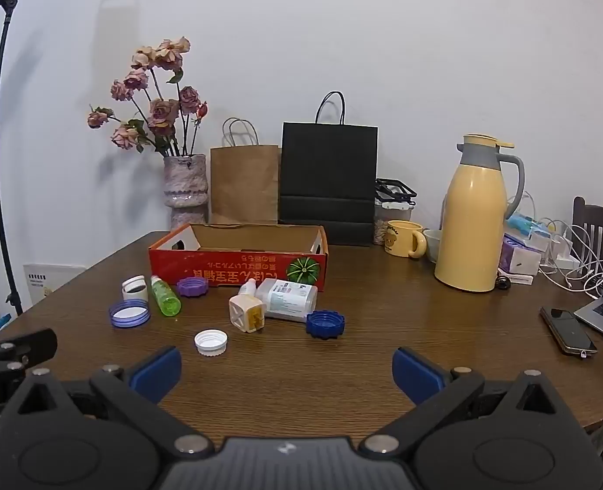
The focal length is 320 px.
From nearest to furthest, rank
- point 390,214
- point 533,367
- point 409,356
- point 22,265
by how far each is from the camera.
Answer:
point 409,356 → point 533,367 → point 390,214 → point 22,265

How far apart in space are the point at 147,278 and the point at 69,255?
763 millimetres

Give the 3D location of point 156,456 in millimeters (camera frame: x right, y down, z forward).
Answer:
(-26, 38, 45)

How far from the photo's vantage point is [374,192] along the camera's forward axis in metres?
0.839

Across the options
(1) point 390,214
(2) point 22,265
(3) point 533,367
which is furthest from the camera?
(2) point 22,265

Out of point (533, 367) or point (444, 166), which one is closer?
point (533, 367)

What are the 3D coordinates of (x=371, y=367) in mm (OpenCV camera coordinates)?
(85, 145, 363)

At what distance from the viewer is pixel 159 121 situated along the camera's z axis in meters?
0.719

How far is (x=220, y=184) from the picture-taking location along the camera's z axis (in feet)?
3.018

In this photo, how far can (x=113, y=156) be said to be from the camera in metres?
0.951

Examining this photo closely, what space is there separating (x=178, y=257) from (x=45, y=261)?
3.328 feet

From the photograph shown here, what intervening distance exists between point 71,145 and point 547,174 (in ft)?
5.695

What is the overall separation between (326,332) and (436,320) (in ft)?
0.641

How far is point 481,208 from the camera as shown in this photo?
1.797 feet

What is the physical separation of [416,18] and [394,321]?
0.927m

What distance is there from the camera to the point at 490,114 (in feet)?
2.837

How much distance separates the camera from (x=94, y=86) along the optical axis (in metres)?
0.879

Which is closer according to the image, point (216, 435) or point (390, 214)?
point (216, 435)

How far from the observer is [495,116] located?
865 mm

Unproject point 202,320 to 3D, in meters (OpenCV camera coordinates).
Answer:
(-0.145, 0.110, 0.453)

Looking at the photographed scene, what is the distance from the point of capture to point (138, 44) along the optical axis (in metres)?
0.841

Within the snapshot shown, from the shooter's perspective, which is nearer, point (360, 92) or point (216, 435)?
point (216, 435)

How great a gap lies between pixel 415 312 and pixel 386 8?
0.907m
